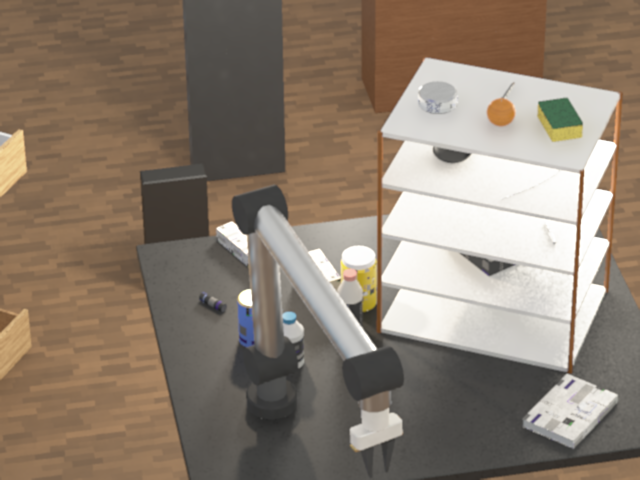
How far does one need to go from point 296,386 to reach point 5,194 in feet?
7.124

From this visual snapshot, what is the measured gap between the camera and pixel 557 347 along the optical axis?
220.44 inches

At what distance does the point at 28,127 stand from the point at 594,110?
276.5 cm

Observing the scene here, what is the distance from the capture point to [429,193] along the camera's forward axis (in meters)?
5.399

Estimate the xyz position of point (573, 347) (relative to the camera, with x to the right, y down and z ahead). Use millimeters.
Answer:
(556, 236, 5498)

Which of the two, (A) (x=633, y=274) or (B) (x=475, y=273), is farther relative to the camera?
(A) (x=633, y=274)

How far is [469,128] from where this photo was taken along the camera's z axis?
17.577ft

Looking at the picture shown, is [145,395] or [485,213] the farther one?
[145,395]

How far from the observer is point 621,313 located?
5.715 meters

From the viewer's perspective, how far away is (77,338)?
6.883 m

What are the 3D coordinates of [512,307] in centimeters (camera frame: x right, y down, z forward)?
(42.3, 14.8, 550.2)

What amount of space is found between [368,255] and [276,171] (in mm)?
1868

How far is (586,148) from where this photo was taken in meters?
5.291

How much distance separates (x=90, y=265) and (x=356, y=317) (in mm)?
1706

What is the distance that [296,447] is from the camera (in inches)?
210.60

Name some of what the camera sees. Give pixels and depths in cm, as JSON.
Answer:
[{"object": "can", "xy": [437, 97], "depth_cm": 539.3}, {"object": "jar", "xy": [364, 271], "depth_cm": 565.6}]

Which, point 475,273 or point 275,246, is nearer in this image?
point 275,246

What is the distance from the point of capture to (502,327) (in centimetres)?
566.0
